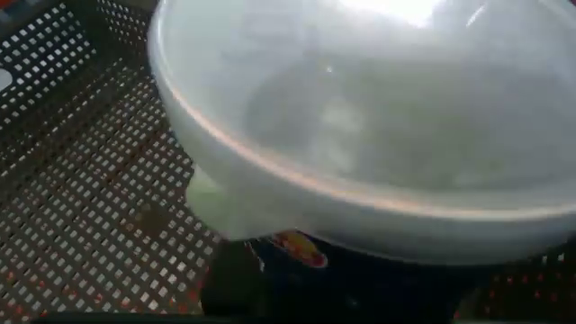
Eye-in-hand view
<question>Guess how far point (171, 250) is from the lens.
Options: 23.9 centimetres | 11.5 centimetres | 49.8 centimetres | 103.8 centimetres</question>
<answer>23.9 centimetres</answer>
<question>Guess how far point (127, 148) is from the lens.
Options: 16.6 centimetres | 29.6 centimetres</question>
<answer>29.6 centimetres</answer>
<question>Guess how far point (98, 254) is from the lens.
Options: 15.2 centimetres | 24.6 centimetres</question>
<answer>24.6 centimetres</answer>
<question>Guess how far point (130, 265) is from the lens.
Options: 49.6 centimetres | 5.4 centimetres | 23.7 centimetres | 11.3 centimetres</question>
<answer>23.7 centimetres</answer>
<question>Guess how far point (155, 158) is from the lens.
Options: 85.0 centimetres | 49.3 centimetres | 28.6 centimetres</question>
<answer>28.6 centimetres</answer>
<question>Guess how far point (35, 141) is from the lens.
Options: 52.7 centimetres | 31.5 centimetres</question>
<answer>31.5 centimetres</answer>
